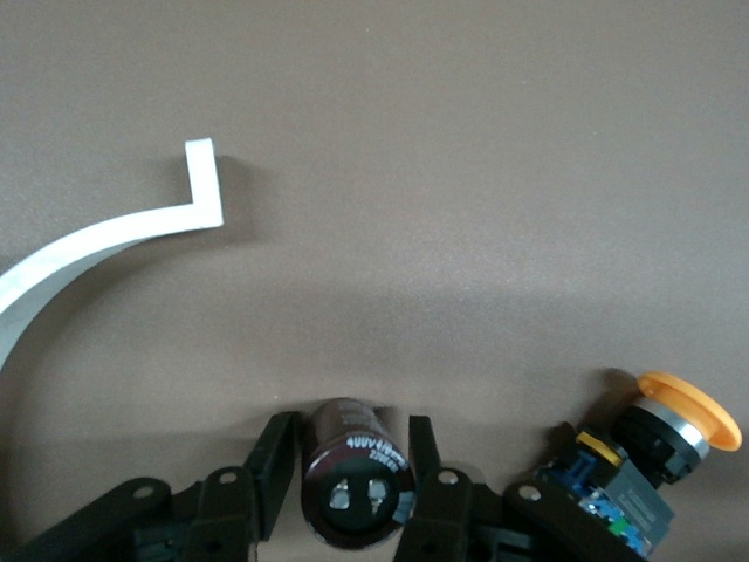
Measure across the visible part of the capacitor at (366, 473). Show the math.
Actual size ≈ 2.9 cm
Edges: (302, 473), (412, 473)
Size in pixels = 412 - 302 = 110 px
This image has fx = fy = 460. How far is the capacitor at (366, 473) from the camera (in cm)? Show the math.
Depth = focal length × actual size / size in pixels = 460 × 2.9 / 110 = 12.1 cm
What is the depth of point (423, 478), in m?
0.120
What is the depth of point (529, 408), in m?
0.176
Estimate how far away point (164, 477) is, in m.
0.144
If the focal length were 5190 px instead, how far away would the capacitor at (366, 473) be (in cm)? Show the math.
Depth = focal length × actual size / size in pixels = 5190 × 2.9 / 110 = 136.8 cm
